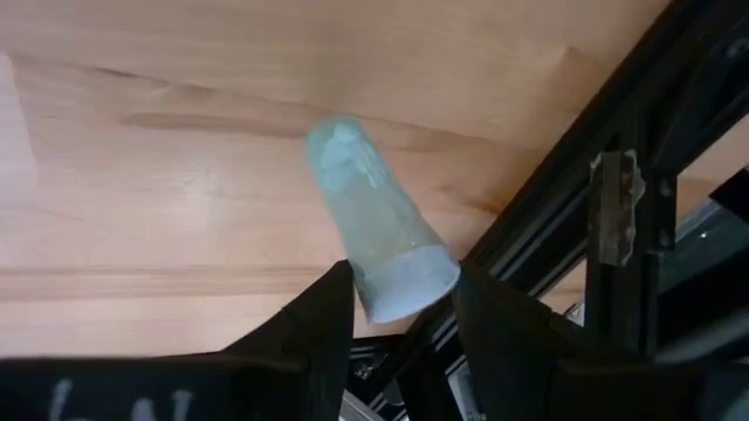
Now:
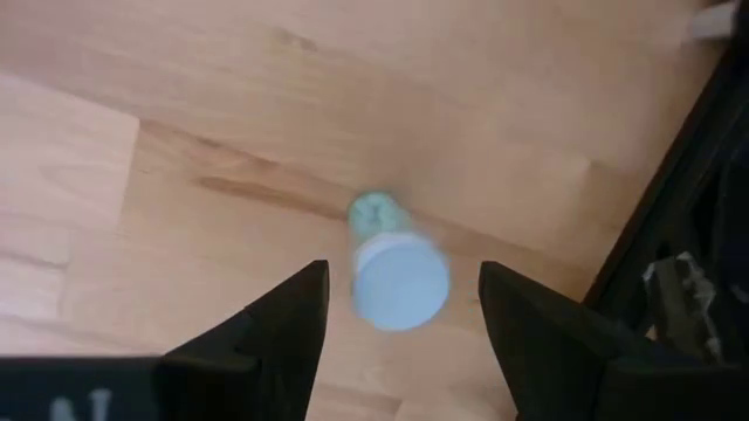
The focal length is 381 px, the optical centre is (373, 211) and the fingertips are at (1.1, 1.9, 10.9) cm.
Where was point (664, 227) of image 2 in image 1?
[621, 117]
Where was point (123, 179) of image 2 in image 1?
[22, 127]
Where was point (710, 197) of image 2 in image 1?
[676, 91]
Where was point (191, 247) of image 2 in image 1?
[136, 182]
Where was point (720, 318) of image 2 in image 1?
[640, 213]
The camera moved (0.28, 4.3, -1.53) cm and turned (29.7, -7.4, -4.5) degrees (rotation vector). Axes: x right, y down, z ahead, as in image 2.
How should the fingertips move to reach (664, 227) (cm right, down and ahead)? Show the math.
In image 1: (621, 117)
Lens distortion: small
With the camera's turn undone = (621, 117) rotated by (-29.7, 7.4, 4.5) degrees = (705, 345)
Shift in y = 345 - 227 = 118 px
Pixels from centre = 345 - 211 = 134 px
Depth = (focal length · move down - pixels from centre · move ahead) / shift = (381 · 4.3 - 134 · (-1.53)) / 118 = (1638.3 - (-205.02)) / 118 = 1843.32 / 118 = 15.6 cm
Right of the camera ≈ 12.1 cm
Down from the camera ≈ 0.7 cm
Offset = (right, down, depth) - fingertips = (12.1, 0.7, 15.6) - (1.1, 1.9, 10.9) = (11.0, -1.2, 4.7) cm
If I closed now, would that point be between the fingertips? no
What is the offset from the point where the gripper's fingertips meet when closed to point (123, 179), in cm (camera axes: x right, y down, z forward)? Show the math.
In image 1: (22, 127)
Lens distortion: small
With the camera's turn undone = (22, 127) rotated by (-29.7, 7.4, 4.5) degrees = (101, 304)
Shift in y = 304 - 179 = 125 px
Pixels from centre = 304 - 211 = 93 px
Depth = (focal length · move down - pixels from centre · move ahead) / shift = (381 · 4.3 - 93 · (-1.53)) / 125 = (1638.3 - (-142.29)) / 125 = 1780.59 / 125 = 14.2 cm
Right of the camera ≈ -9.5 cm
Down from the camera ≈ -1.2 cm
Offset = (right, down, depth) - fingertips = (-9.5, -1.2, 14.2) - (1.1, 1.9, 10.9) = (-10.6, -3.1, 3.3) cm
If I closed now, would that point be between the fingertips? no
